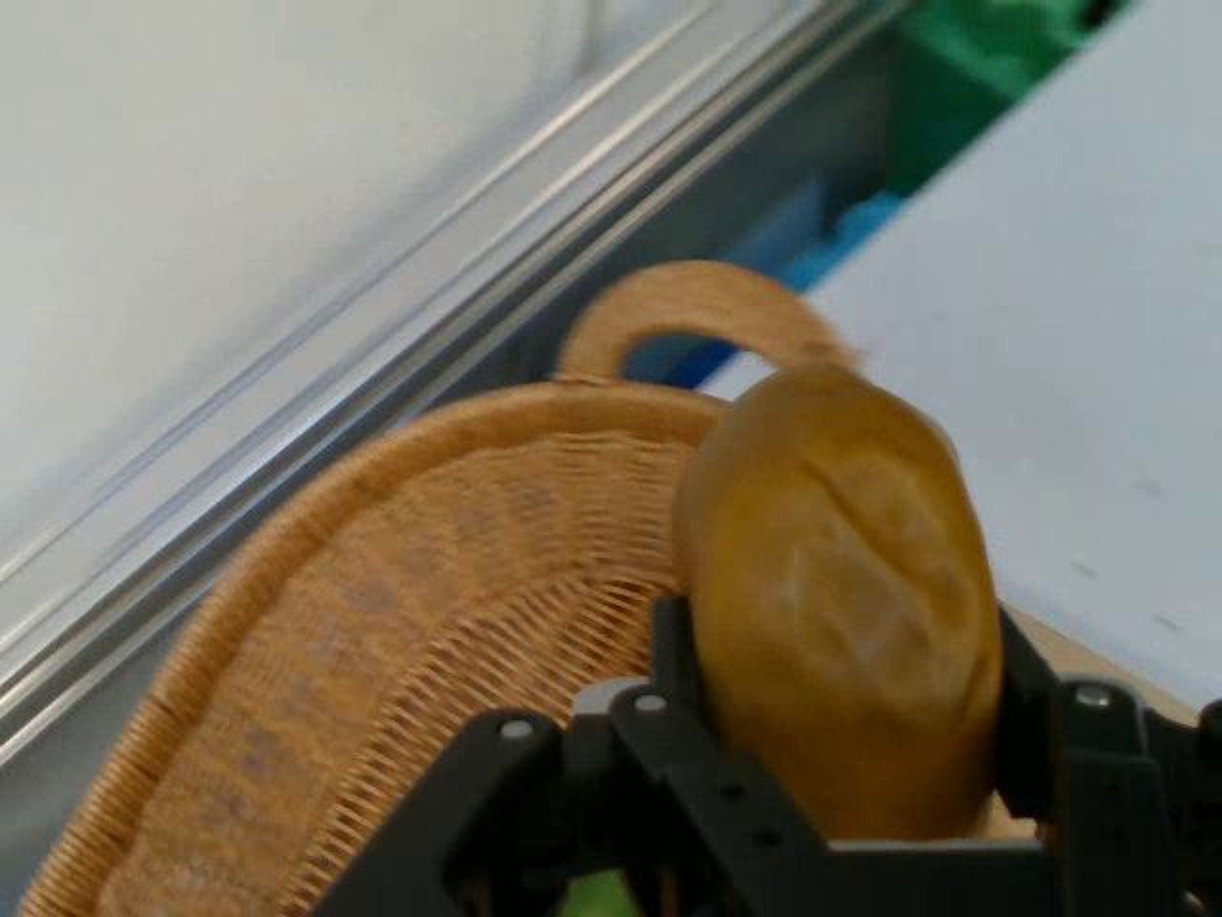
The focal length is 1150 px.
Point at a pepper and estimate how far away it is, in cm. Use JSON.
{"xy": [841, 602], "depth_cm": 14.6}
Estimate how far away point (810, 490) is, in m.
0.152
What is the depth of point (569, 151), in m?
0.584
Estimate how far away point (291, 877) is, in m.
0.409
